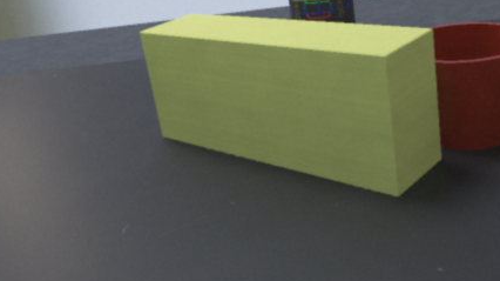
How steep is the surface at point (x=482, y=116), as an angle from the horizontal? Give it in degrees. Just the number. 82
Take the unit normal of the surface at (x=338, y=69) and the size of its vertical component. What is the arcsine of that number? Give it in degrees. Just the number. 0
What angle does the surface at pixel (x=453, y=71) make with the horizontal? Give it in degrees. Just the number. 88
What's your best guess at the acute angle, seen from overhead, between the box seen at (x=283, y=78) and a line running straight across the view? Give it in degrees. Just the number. 43
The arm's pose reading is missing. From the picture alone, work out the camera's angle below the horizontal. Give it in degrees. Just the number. 23
